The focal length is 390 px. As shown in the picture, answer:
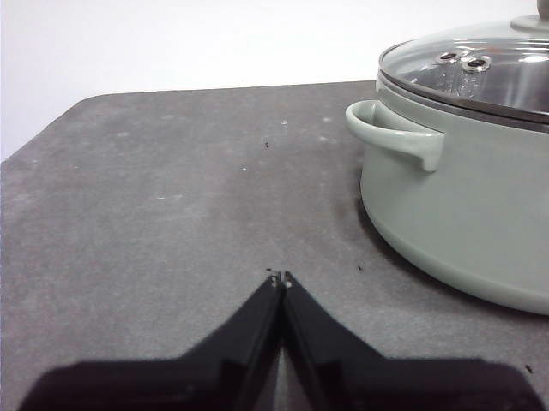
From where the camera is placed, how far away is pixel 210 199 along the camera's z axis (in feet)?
1.350

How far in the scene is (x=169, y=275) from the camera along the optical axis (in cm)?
31.3

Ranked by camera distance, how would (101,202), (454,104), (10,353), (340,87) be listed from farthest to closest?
(340,87) → (101,202) → (10,353) → (454,104)

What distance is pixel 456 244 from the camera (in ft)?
0.809

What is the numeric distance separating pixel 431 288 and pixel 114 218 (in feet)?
0.973

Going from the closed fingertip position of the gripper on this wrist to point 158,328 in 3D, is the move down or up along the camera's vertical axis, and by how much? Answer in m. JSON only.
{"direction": "down", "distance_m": 0.057}

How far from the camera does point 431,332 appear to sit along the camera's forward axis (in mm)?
256

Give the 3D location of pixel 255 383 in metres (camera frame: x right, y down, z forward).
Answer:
(-0.005, 0.038, 0.083)

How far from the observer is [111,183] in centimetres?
44.9

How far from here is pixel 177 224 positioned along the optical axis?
37.3 centimetres

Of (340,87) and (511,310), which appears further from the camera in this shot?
(340,87)

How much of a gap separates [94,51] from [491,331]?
0.758 metres

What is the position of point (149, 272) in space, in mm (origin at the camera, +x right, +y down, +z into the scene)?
(-106, 54, 317)

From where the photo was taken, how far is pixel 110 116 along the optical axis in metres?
0.653

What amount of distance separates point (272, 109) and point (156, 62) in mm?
260

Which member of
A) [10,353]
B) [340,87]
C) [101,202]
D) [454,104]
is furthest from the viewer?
[340,87]

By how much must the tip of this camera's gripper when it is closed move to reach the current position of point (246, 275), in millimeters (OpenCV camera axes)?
(-27, 28, 177)

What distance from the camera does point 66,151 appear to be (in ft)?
1.752

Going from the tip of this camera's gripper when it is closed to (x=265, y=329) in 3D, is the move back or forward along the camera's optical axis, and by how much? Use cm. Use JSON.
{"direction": "back", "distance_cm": 3.9}

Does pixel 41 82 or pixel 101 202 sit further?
pixel 41 82

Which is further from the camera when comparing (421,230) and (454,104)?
(421,230)

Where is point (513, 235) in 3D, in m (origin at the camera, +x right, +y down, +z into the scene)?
(0.131, 0.016, 0.220)

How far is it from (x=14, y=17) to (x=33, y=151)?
1.033ft

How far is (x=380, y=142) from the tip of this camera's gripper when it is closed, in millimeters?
135

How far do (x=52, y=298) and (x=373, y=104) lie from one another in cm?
27.9

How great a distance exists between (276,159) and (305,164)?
0.129ft

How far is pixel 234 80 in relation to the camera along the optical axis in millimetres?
764
